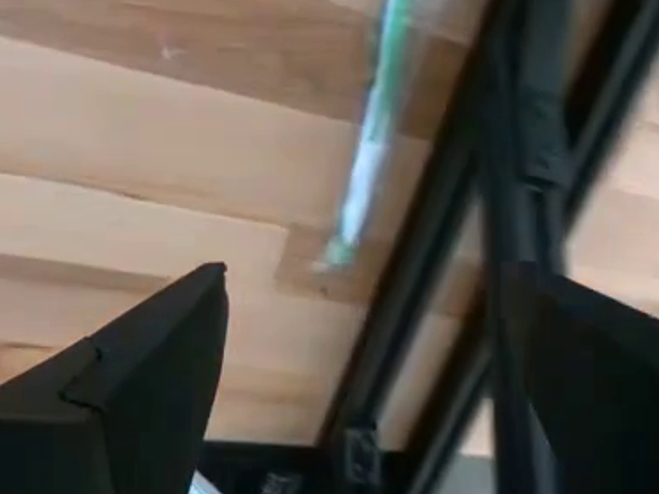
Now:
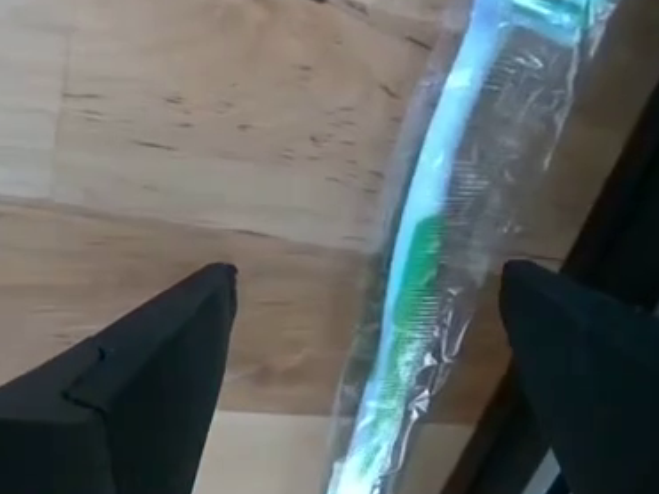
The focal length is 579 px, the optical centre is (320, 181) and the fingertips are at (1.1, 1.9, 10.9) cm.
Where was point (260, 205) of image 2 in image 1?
out of view
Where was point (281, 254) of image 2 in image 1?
[331, 12]
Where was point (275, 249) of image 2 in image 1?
[328, 8]
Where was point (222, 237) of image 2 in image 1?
out of view
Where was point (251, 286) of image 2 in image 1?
[316, 29]
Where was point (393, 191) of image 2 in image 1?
out of view
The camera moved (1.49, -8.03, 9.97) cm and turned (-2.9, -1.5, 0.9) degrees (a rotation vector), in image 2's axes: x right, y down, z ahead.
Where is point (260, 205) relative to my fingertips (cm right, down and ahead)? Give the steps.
Same point in image 1: out of view, so can't triangulate
Estimated depth ~ 9.0 cm
Right of the camera = (x - centre x) * depth / focal length = (260 - 320) * 9.0 / 579 = -0.9 cm
Down from the camera = (y - centre y) * depth / focal length = (205 - 181) * 9.0 / 579 = 0.4 cm
Offset = (right, down, depth) - fingertips = (-0.9, 0.4, 9.0) - (1.1, 1.9, 10.9) = (-2.0, -1.5, -1.9) cm
Between the fingers? no
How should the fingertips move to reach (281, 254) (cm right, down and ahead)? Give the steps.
Same point in image 1: (331, 12)
Lens distortion: small
Corrected for the turn = (331, 12) rotated by (2.9, 1.5, -0.9) degrees = (344, -21)
Parallax in y = -21 - 254 = -275 px
Pixels from centre = -21 - 181 = -202 px
Depth = (focal length * move down - pixels from centre * move ahead) / parallax = (579 * (-8.03) - (-202) * 9.97) / (-275) = (-4649.37 - (-2013.94)) / (-275) = -2635.43 / (-275) = 9.6 cm
Right of the camera = (x - centre x) * depth / focal length = (281 - 320) * 9.6 / 579 = -0.6 cm
Down from the camera = (y - centre y) * depth / focal length = (254 - 181) * 9.6 / 579 = 1.2 cm
Offset = (right, down, depth) - fingertips = (-0.6, 1.2, 9.6) - (1.1, 1.9, 10.9) = (-1.7, -0.7, -1.3) cm
Between the fingers? maybe
